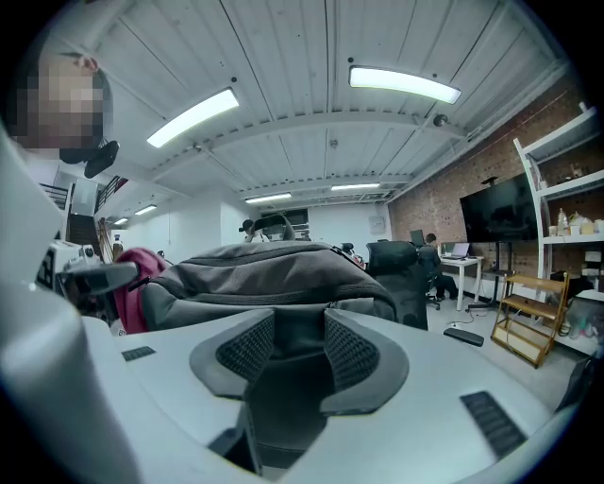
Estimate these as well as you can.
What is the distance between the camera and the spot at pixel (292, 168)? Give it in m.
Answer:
Approx. 3.040 m.
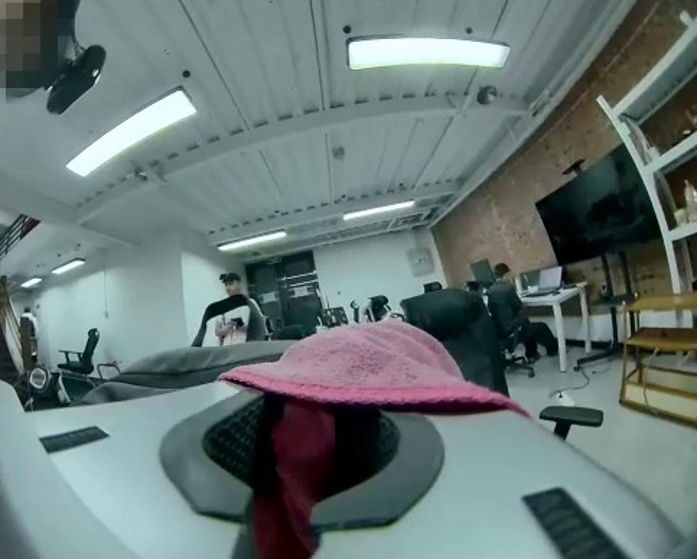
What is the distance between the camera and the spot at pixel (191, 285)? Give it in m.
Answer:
Approx. 2.995 m.
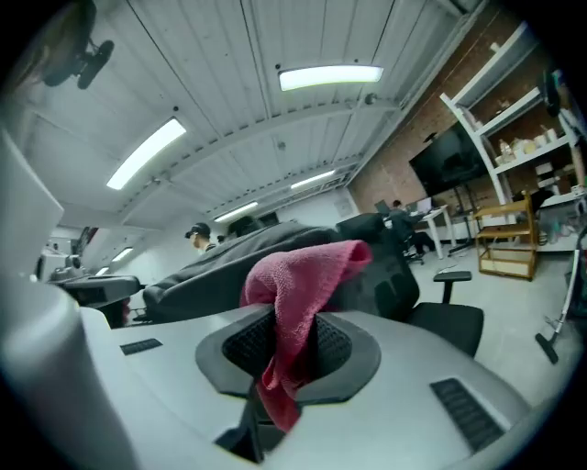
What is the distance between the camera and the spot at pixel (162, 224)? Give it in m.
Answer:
Approx. 3.040 m.
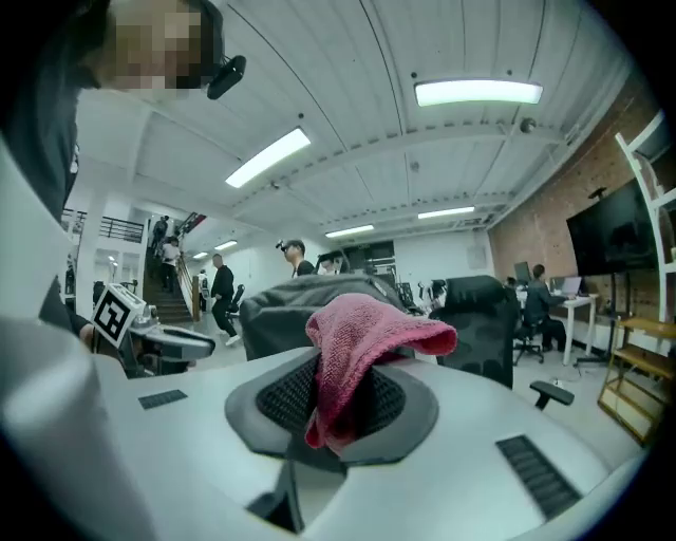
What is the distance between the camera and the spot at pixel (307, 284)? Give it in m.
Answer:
Approx. 0.297 m.
